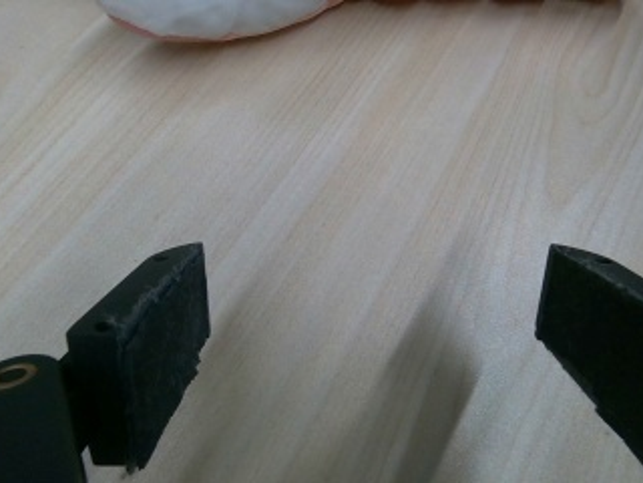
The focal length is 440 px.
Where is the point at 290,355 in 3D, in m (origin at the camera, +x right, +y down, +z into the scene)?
(-0.008, 0.030, 0.115)

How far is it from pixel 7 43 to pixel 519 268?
0.18m

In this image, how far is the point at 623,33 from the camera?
0.569ft

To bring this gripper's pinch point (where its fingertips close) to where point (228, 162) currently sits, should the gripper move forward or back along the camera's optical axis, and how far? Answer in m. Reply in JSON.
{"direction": "forward", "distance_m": 0.021}

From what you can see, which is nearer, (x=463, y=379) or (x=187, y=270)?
(x=187, y=270)

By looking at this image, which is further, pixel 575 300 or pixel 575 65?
pixel 575 65

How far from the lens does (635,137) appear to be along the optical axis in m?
0.15

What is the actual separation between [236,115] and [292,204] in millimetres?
36

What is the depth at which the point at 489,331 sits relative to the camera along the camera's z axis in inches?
4.81

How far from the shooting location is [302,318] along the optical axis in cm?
11.9

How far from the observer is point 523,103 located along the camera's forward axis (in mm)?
154

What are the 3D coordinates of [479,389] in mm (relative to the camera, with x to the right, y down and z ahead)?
(43, 40, 116)

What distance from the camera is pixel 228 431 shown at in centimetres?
10.7

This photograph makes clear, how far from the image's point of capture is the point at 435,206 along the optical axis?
135 millimetres

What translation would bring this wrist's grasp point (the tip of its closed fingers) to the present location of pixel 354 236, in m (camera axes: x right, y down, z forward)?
(-0.003, -0.009, 0.016)

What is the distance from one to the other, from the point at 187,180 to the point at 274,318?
1.93 inches

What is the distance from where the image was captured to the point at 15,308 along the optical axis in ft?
0.37

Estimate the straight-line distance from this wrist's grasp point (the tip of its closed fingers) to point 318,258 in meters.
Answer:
0.02

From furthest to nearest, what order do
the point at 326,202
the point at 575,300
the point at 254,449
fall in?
the point at 326,202 → the point at 254,449 → the point at 575,300

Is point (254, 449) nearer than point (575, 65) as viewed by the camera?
Yes

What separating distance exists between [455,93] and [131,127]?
10.8 centimetres

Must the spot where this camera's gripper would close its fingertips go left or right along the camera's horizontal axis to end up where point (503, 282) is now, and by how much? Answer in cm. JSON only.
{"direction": "right", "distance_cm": 4.1}

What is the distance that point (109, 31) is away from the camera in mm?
148

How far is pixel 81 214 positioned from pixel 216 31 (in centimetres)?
6.6

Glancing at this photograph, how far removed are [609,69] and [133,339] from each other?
7.50 inches

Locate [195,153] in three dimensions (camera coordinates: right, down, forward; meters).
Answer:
(-0.038, -0.027, 0.134)

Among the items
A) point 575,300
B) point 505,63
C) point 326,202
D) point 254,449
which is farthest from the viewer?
point 505,63
